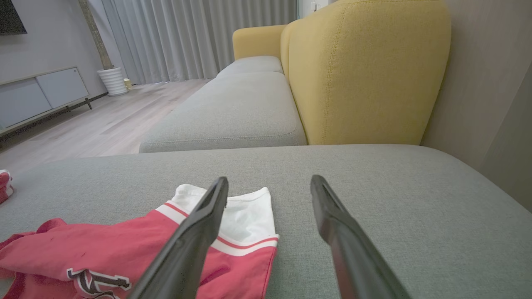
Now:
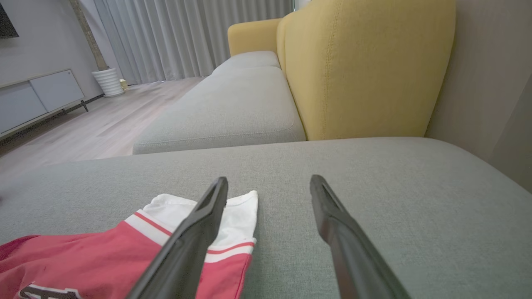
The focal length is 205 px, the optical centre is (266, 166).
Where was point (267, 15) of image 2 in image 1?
[272, 20]
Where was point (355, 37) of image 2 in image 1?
[356, 49]
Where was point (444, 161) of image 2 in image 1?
[435, 168]
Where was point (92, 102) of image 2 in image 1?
[96, 100]
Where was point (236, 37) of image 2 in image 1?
[240, 41]
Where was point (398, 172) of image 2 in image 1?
[392, 177]
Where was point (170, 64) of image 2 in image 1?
[174, 66]
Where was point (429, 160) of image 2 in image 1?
[422, 167]
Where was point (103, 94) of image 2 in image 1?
[107, 93]
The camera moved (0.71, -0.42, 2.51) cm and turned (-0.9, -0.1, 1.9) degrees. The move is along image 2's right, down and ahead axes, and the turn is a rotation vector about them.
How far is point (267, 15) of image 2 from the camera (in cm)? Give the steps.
In image 1: (272, 20)
Lens distortion: small
Without the rotation = (272, 20) rotated by (0.9, 0.1, -1.9) degrees = (267, 15)
Shift in x = 267 - 267 = 0 px, too small to triangulate
Depth: about 311.0 cm
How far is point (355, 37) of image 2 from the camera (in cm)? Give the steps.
In image 1: (356, 49)
Lens distortion: small
Without the rotation = (356, 49) rotated by (0.9, 0.1, -1.9) degrees = (353, 42)
Shift in y = 42 - 37 = 5 px, too small to triangulate
Depth: about 42.3 cm
